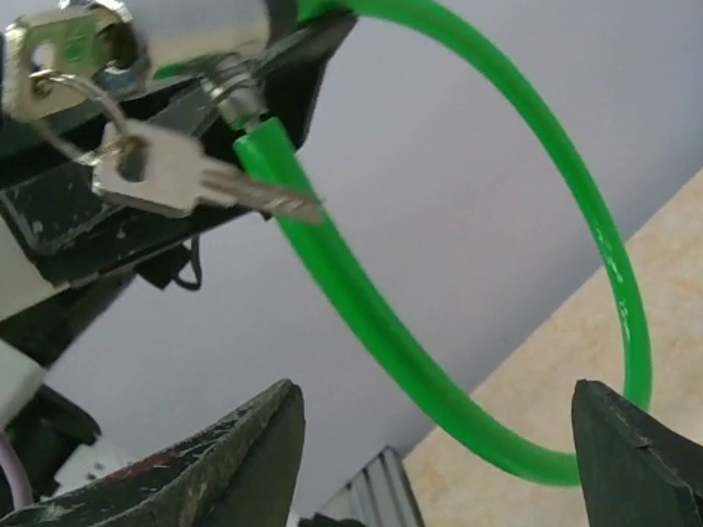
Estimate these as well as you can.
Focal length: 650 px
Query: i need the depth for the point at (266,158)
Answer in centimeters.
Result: The point at (266,158) sits about 15.2 centimeters away.
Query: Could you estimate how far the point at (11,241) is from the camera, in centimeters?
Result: 23.1 centimeters from the camera.
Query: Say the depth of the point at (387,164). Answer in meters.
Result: I'd estimate 0.771 meters.
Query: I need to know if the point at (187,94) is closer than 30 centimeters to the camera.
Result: yes
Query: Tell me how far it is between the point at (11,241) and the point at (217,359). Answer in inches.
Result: Just about 23.1 inches.
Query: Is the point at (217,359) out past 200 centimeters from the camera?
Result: no
